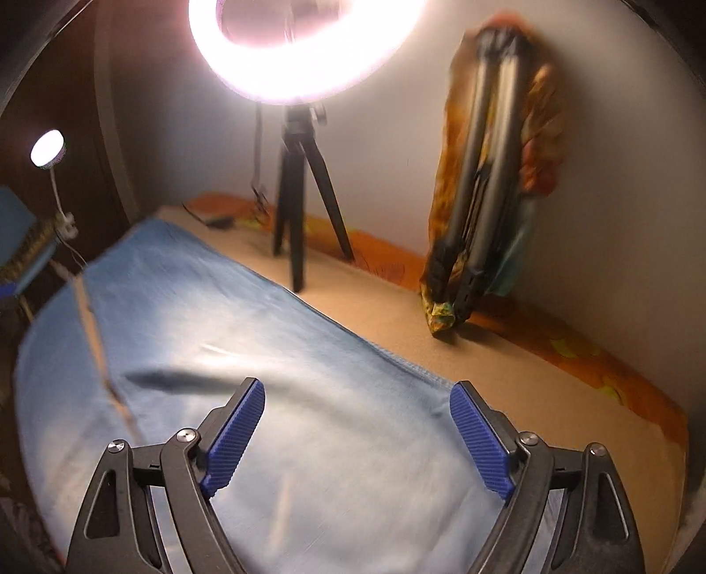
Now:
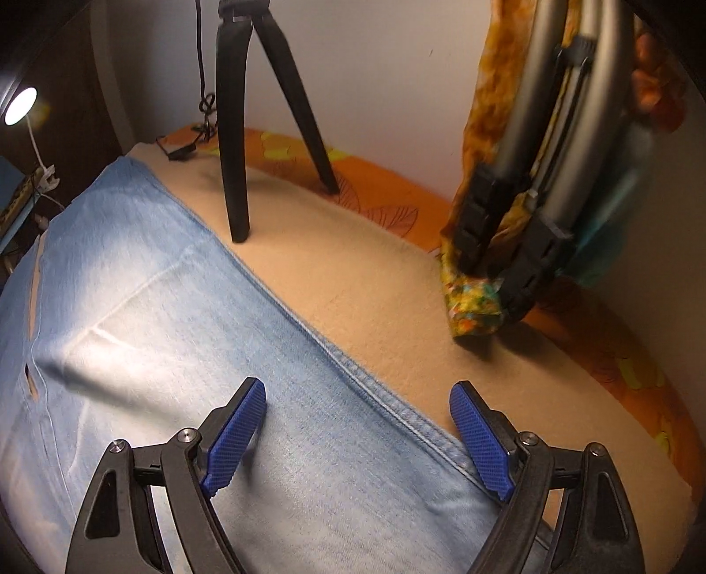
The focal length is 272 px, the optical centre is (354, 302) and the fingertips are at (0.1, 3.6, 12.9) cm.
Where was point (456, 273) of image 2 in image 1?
[430, 302]
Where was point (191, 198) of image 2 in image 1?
[246, 262]
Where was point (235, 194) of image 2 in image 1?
[296, 262]
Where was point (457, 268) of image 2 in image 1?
[431, 299]
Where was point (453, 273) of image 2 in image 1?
[429, 302]
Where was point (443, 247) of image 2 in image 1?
[422, 288]
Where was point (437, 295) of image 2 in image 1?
[421, 314]
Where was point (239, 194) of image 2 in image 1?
[299, 262]
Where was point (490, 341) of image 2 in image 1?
[453, 334]
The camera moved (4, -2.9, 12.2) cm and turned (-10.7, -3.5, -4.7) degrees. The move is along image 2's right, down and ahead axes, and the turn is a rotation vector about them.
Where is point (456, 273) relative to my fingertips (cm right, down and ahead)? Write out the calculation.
In image 1: (430, 302)
Lens distortion: too large to triangulate
Depth ≈ 14.6 cm
Right of the camera ≈ 5.8 cm
Down from the camera ≈ -1.6 cm
From the fingertips = (right, down, depth) − fingertips = (5.8, -1.6, 14.6) − (0.1, 3.6, 12.9) = (5.7, -5.2, 1.7) cm
Between the fingers? no
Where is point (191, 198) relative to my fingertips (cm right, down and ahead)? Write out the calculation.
In image 1: (246, 262)
Lens distortion: too large to triangulate
Depth ≈ 20.6 cm
Right of the camera ≈ -15.2 cm
Down from the camera ≈ -9.6 cm
From the fingertips = (right, down, depth) − fingertips = (-15.2, -9.6, 20.6) − (0.1, 3.6, 12.9) = (-15.3, -13.2, 7.7) cm
Between the fingers? no
